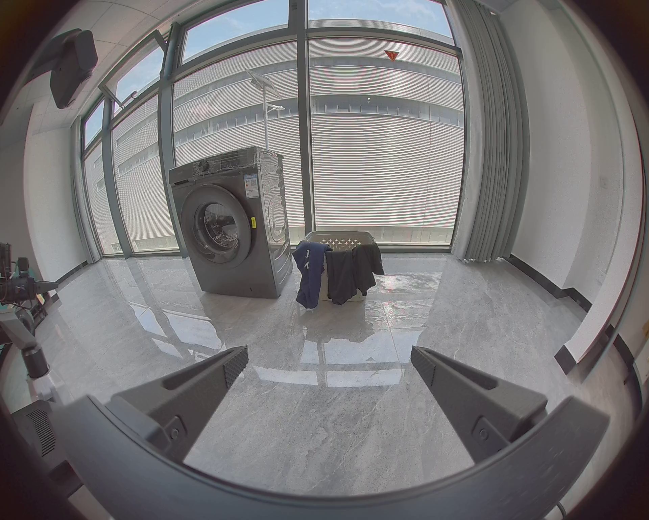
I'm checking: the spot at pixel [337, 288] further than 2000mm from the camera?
Nope
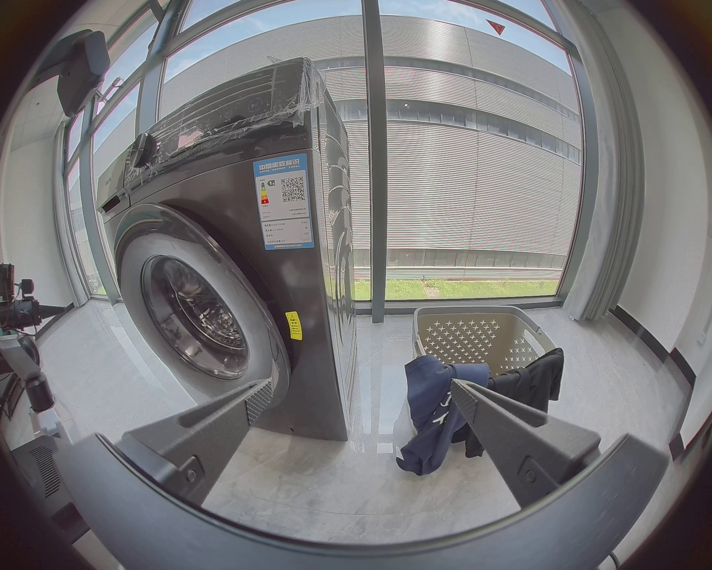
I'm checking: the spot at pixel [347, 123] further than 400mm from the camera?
Yep
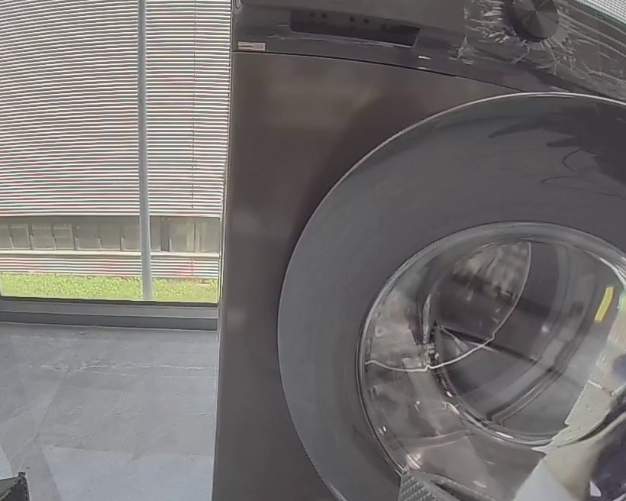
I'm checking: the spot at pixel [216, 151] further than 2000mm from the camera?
Nope
